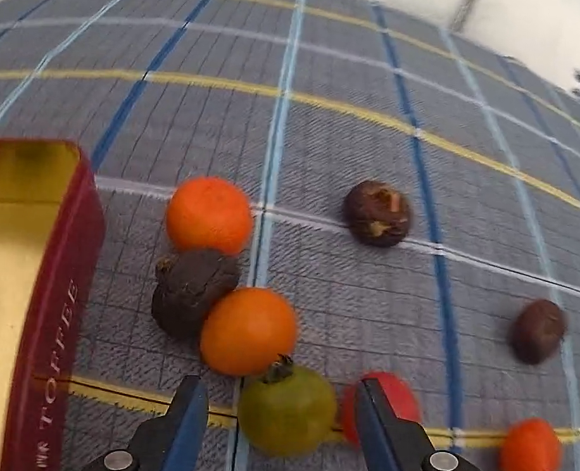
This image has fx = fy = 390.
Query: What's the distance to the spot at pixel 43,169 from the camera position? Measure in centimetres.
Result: Roughly 15.8 cm.
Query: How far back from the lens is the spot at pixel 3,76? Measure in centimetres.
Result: Roughly 24.7 cm.
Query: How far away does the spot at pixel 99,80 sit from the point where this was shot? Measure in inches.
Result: Roughly 10.1 in.
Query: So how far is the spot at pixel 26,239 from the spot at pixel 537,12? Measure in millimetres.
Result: Roughly 1007 mm.
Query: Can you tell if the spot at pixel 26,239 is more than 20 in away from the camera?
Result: No.
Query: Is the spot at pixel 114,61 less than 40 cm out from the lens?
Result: Yes.
